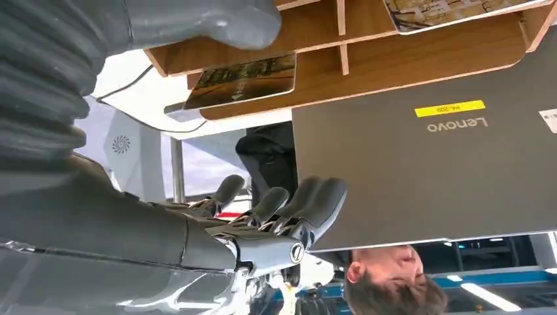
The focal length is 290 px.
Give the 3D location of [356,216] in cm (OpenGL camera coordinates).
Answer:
(7.5, -5.4, -27.2)

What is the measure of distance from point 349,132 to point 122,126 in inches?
52.96

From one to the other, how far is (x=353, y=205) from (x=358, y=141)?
0.075m

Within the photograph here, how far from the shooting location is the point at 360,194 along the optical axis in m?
0.282

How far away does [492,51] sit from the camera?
15.4cm

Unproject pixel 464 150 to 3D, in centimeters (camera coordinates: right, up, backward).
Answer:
(18.7, 0.9, -28.4)

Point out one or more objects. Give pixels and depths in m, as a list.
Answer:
- box [420,59]: 0.163 m
- picture card [244,79]: 0.142 m

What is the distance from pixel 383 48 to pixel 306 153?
0.535 feet

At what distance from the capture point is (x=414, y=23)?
105mm

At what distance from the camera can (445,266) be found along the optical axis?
5.115 metres

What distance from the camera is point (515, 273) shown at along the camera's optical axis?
4685 mm

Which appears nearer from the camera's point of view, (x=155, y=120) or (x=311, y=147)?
(x=311, y=147)

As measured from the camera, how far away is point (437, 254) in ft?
17.003

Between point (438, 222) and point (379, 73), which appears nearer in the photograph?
point (379, 73)

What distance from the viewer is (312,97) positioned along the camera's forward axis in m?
0.171

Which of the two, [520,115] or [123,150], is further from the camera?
[123,150]

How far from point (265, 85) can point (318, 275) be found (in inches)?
75.79

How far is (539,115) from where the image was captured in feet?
0.945
